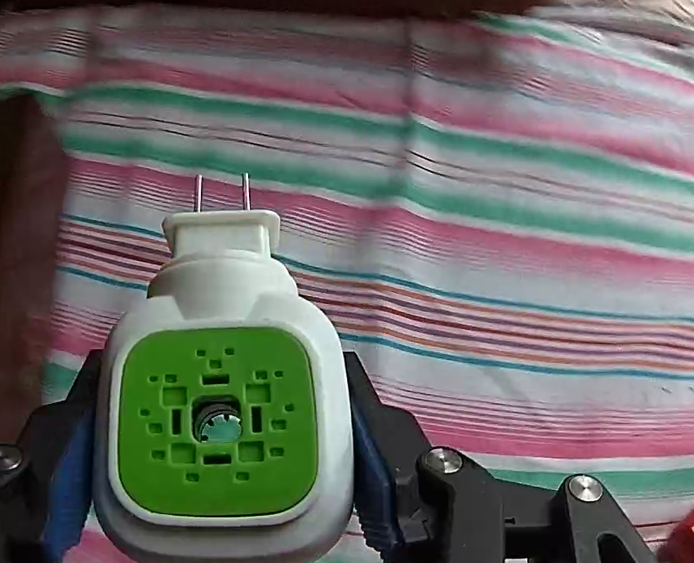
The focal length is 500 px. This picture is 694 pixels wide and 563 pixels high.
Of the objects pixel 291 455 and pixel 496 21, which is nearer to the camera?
pixel 291 455

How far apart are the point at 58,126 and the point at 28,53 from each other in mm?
116

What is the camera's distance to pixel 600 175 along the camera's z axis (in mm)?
272

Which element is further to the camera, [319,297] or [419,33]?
[419,33]

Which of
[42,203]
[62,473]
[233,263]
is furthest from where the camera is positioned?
[42,203]

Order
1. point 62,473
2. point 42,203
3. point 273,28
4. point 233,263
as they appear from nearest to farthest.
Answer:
point 62,473 → point 233,263 → point 42,203 → point 273,28

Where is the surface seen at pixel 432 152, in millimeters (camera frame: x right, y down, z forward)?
(49, -70, 271)

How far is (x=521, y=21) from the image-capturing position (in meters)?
0.345

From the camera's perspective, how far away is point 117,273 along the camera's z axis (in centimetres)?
22.0

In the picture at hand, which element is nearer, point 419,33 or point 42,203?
point 42,203

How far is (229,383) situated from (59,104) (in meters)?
0.290

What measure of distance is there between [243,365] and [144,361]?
0.060 ft

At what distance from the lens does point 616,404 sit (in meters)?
0.207

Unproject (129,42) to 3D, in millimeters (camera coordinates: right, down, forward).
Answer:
(-153, -176, 313)

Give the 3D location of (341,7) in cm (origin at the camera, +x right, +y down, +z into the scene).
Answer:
(0.5, -19.6, 32.8)

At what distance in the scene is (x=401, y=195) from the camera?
0.254m

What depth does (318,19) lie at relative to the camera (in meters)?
0.330

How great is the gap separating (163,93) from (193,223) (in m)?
0.216

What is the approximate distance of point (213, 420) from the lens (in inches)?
3.40

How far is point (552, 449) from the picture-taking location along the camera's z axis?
196mm

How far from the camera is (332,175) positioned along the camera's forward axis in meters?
0.259

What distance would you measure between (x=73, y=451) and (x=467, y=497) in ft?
0.217

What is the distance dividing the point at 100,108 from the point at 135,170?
0.067 metres
